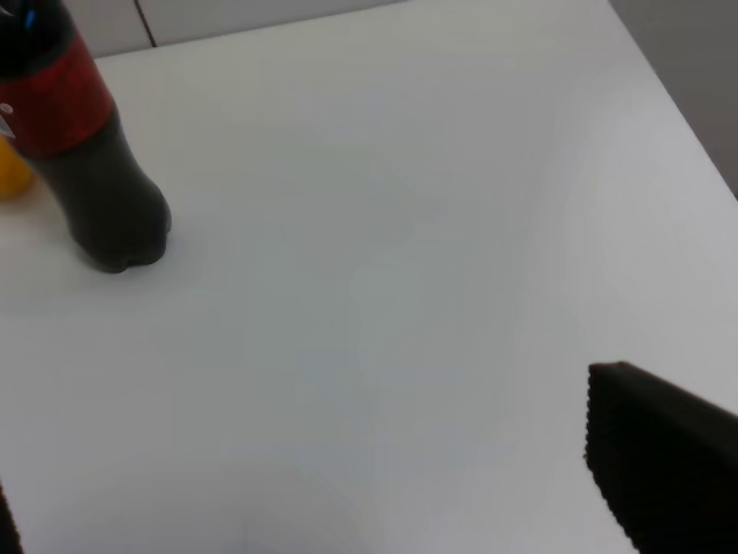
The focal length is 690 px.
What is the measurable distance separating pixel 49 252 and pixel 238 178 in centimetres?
13.2

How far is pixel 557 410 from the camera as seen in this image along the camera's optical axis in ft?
1.18

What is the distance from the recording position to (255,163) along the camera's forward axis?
49.4cm

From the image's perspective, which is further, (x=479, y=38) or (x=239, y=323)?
(x=479, y=38)

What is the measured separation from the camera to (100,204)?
0.39 m

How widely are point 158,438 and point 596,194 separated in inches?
11.98

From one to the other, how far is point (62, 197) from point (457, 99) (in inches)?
11.25

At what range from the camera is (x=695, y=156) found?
1.528ft

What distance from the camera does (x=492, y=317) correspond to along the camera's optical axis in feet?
1.31

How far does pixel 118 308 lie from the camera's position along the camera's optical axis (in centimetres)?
42.4

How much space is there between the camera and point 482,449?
35.0 centimetres

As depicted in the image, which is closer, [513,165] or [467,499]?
[467,499]

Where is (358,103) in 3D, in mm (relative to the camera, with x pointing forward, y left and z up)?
(525, 5, 135)

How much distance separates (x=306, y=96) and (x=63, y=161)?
22.5cm

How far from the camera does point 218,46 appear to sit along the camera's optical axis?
580mm

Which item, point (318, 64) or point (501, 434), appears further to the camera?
point (318, 64)

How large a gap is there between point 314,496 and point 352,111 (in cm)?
29.4

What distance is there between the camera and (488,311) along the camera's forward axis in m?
0.40

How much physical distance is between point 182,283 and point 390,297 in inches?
5.11

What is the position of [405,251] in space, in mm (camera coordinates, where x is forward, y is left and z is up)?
(434, -25, 19)

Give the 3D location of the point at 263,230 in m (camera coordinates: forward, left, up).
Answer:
(0.454, 0.067, 0.034)
